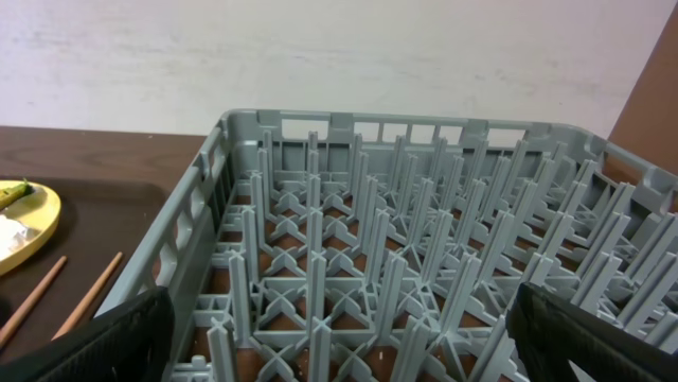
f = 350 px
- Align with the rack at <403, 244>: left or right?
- Confirmed: right.
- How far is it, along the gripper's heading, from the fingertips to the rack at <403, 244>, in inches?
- Around 9.5 in forward.
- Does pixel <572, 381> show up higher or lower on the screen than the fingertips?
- In the picture, pixel <572, 381> appears lower than the fingertips.
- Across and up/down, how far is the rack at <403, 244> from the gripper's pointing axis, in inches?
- Shift 2.8 in right and 5.4 in down.
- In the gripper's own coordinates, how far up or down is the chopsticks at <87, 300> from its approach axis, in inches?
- It's 5.2 in down.
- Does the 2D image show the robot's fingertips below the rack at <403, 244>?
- Yes.
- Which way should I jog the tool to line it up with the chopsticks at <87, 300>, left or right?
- I'd say left.
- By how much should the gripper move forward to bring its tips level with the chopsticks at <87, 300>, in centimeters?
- 14.7 cm ahead.
